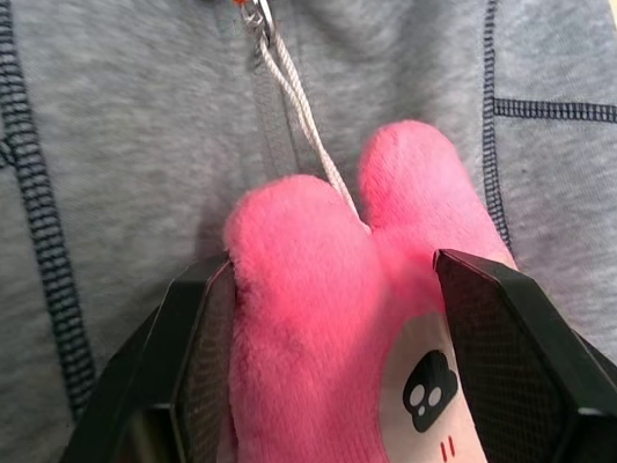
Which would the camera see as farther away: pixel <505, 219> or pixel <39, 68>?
Pixel <505, 219>
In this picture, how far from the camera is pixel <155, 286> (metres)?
~0.091 m
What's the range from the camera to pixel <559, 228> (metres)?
~0.141 m
